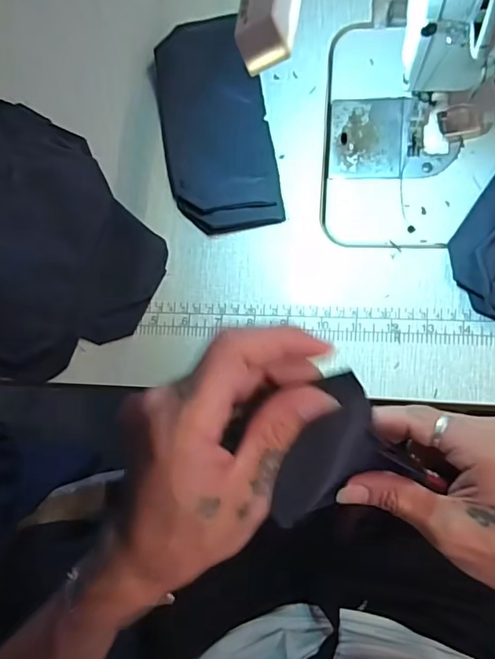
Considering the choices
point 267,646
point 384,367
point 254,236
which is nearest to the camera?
point 384,367

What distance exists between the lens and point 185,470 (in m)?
0.200

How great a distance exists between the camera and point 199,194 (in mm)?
401

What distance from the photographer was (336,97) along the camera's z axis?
0.416 m

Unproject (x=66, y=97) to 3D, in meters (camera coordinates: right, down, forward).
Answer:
(-0.152, -0.194, 0.461)

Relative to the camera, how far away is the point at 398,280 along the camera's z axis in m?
0.376

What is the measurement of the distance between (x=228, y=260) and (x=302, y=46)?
0.184 meters

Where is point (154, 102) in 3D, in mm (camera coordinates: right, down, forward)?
(-76, -185, 448)

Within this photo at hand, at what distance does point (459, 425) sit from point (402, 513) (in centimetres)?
5.7

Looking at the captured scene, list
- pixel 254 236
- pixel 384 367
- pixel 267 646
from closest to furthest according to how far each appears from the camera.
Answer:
pixel 384 367, pixel 254 236, pixel 267 646

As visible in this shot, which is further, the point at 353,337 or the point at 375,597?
the point at 375,597

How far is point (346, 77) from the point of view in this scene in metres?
0.418

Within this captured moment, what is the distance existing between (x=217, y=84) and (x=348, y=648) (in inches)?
19.98

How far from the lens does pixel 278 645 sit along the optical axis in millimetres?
464

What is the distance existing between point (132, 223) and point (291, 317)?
0.145 m

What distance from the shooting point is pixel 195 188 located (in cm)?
40.3

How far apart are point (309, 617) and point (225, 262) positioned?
1.184 feet

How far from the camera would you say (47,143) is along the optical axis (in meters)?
0.435

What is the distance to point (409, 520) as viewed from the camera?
0.262m

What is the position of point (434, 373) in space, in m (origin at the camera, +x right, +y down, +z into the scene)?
(0.134, 0.032, 0.355)

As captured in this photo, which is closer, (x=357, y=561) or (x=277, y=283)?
(x=277, y=283)

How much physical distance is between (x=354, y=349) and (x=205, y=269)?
13.1cm

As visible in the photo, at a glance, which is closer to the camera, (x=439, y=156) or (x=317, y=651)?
(x=439, y=156)
